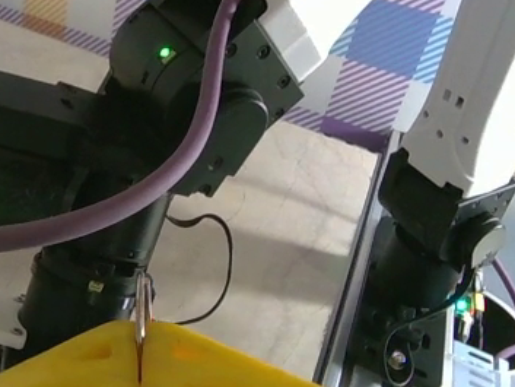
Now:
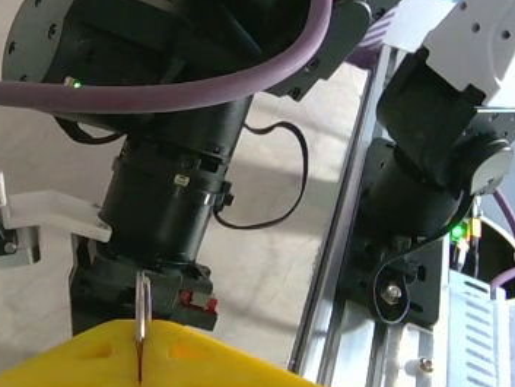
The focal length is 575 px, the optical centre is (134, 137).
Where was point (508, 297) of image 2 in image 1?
[511, 368]
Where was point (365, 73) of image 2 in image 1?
[375, 156]
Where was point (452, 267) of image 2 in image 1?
[457, 339]
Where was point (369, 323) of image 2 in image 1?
[376, 386]
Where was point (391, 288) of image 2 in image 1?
[396, 354]
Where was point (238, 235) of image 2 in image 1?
[253, 303]
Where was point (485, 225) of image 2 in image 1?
[488, 300]
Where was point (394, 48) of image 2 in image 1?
[402, 134]
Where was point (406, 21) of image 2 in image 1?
[412, 109]
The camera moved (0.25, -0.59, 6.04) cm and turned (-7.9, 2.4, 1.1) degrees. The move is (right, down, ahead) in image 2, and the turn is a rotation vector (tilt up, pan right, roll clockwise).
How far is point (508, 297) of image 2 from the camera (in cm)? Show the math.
Match in image 1: (511, 368)
Lens distortion: too large to triangulate
Depth ~ 43.7 cm
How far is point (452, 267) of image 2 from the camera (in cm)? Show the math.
Match in image 1: (457, 339)
Lens distortion: small
Corrected for the turn = (457, 339) rotated by (7.9, -2.4, -1.1) degrees = (418, 245)
Shift in x = 418 - 452 = -34 px
Pixels from centre = 418 - 134 = 284 px
Depth = (focal length * move right - pixels from centre * move ahead) / shift = (575 * 0.25 - 284 * 6.04) / (-34) = (143.75 - 1715.36) / (-34) = -1571.61 / (-34) = 46.2 cm
